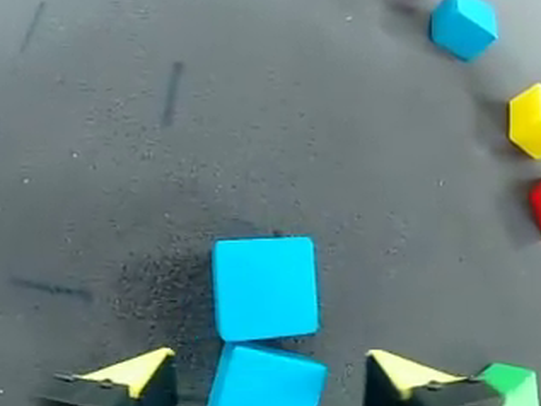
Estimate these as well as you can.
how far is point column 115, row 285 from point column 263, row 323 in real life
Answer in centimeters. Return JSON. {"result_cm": 6.0}
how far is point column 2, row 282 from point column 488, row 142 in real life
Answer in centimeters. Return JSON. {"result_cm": 25.1}
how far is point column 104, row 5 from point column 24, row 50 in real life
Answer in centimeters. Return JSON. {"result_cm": 4.7}
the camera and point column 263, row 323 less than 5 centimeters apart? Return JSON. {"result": false}
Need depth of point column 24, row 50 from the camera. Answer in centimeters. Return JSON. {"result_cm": 13.6}
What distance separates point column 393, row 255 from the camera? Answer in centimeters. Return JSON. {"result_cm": 14.8}
